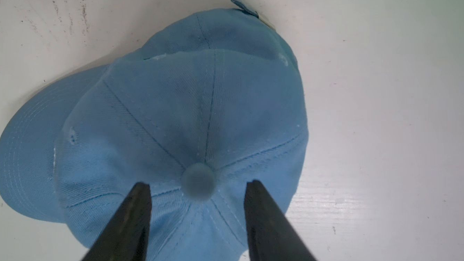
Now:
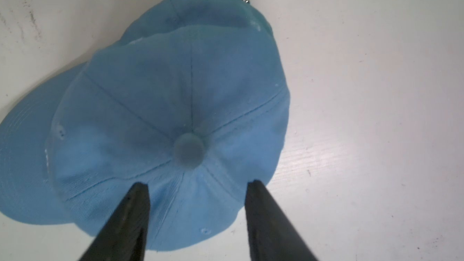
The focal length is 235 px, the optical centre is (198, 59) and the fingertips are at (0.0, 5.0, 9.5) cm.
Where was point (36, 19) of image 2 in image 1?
[86, 14]
